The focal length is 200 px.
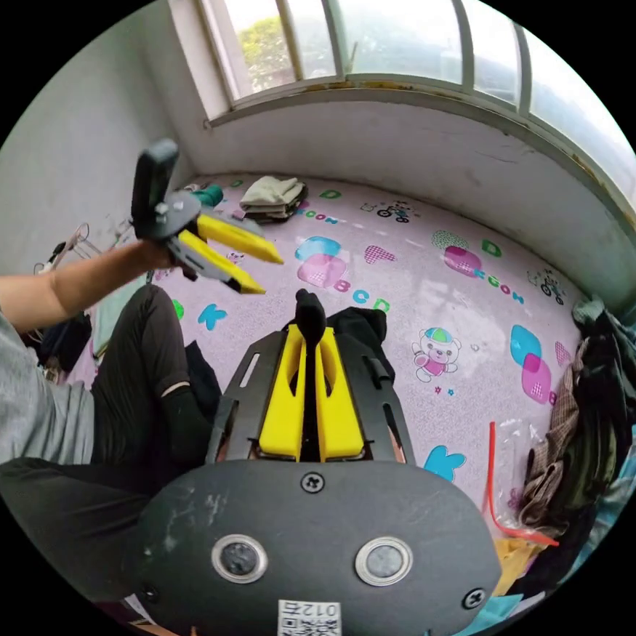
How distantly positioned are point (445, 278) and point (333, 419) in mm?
635

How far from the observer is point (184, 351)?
52.2 cm

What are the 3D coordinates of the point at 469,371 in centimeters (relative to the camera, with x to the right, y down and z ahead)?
(36.8, 12.8, 40.6)

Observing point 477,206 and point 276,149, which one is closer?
point 477,206

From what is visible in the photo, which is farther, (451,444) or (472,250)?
(472,250)

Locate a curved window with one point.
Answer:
(399,33)

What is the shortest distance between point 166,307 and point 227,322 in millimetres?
190

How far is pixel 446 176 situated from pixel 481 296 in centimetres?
52.3

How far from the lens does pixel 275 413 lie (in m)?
0.066

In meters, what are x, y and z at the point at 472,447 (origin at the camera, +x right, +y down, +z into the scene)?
(0.347, 0.284, 0.319)

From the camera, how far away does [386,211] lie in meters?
0.751

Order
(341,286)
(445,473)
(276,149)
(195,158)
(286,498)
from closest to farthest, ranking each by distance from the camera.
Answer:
1. (286,498)
2. (445,473)
3. (341,286)
4. (276,149)
5. (195,158)

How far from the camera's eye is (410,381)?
0.422 meters

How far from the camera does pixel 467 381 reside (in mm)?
396

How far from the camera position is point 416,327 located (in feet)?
1.593

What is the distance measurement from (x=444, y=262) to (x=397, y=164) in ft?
1.644

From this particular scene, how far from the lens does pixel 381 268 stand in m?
0.598

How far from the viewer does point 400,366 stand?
443 mm
